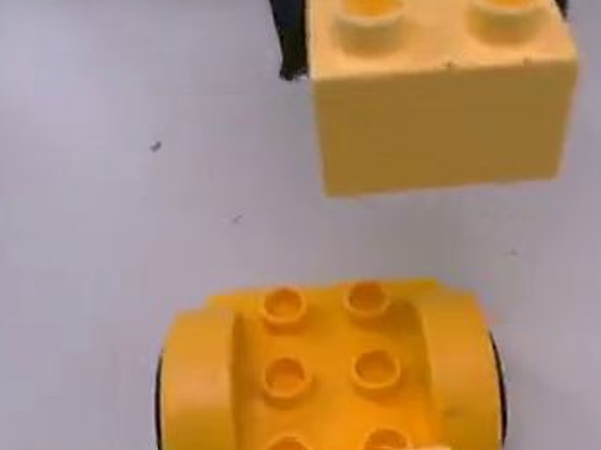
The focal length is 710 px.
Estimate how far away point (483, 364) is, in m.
0.118
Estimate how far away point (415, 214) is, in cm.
18.6
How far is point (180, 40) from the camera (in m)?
0.243
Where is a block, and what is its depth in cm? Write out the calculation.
Position in the image: (440, 106)
Opposite edges: (310, 64), (574, 42)
Apparent span = sqrt((574 - 310)**2 + (64 - 42)**2) = 265 px
True span ~ 3.2 cm
Distance from the camera = focal length * true span / apparent span = 710 * 3.2 / 265 = 8.6 cm
